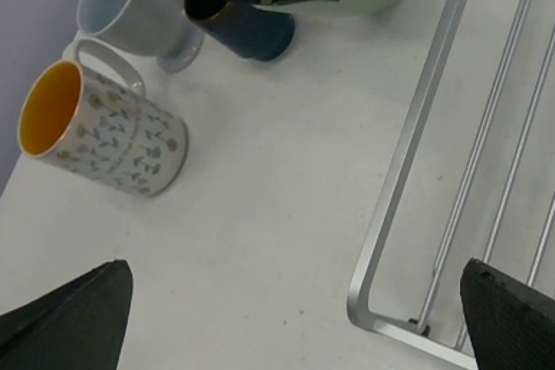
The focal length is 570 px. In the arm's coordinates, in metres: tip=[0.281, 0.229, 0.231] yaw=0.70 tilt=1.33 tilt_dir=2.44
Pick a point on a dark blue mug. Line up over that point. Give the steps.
Dark blue mug: at (259, 35)
Going straight down, the gripper lands at: (521, 352)
Offset right in the picture ≈ -0.156 m
Offset up in the picture ≈ 0.258 m
Picture right, in the arm's axes = (cos(yaw), sin(yaw)) = (cos(0.70), sin(0.70)) = (0.765, 0.644)
Picture up, in the arm's axes = (-sin(yaw), cos(yaw)) = (-0.644, 0.765)
Move = offset right × picture right + offset up × picture up = -0.156 × (0.765, 0.644) + 0.258 × (-0.644, 0.765) = (-0.285, 0.097) m
Target = tip + move = (0.281, 0.229) + (-0.285, 0.097) = (-0.004, 0.326) m
Length of the move = √((-0.285)² + 0.097²) = 0.301 m
Lined up already (within 0.02 m)? 0.301 ≥ 0.02, so no
